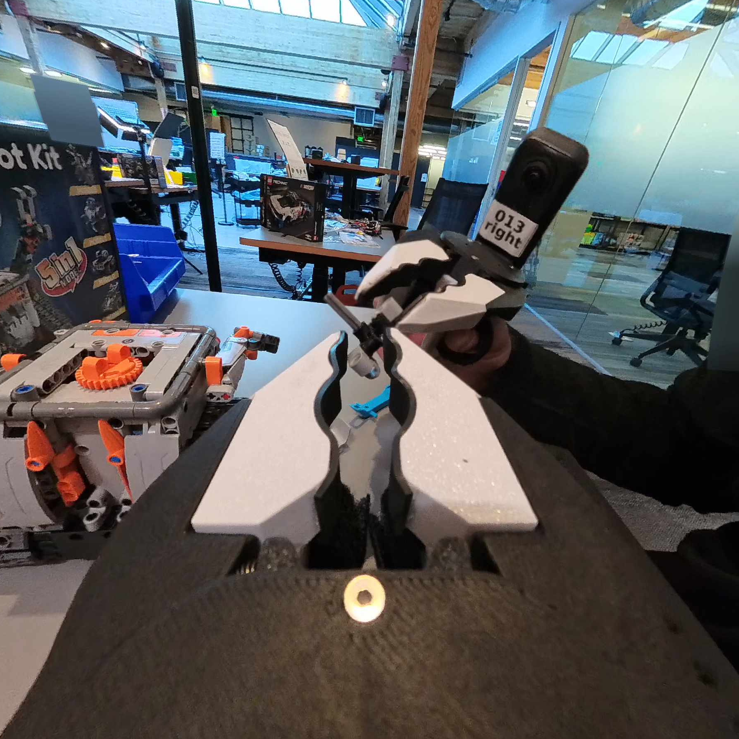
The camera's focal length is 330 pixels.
What depth does the camera see the blue bin at (x=150, y=262) at? Tell me briefly.
Roughly 57.7cm from the viewpoint.
Estimate how far from the lens the spot at pixel (x=626, y=300) is. Tell me briefly.
About 365.2cm.
If you measured from the camera, how much farther would the spot at pixel (x=653, y=133) be than the spot at pixel (x=193, y=395)? Tell me briefly.
192.3cm behind.
What is the distance between the camera and the spot at pixel (x=413, y=548)? Tell me briefly.
Roughly 16.3cm.
I'm trying to figure out if the spot at pixel (x=154, y=434) or the spot at pixel (x=428, y=34) is closer to the camera. Which? Tell me briefly.
The spot at pixel (x=154, y=434) is in front.
Find the distance between the spot at pixel (x=155, y=444) and the camera. Tell me briefly.
The camera is 16.0cm from the spot at pixel (x=155, y=444).
how far is it the blue bin at (x=150, y=262) to the spot at pixel (x=428, y=34)
Tell me briefly.
Around 385.5cm.
What's the 3D distance the spot at pixel (x=193, y=395) to the spot at pixel (x=155, y=444)? Tell me briefly.
Just about 3.2cm.
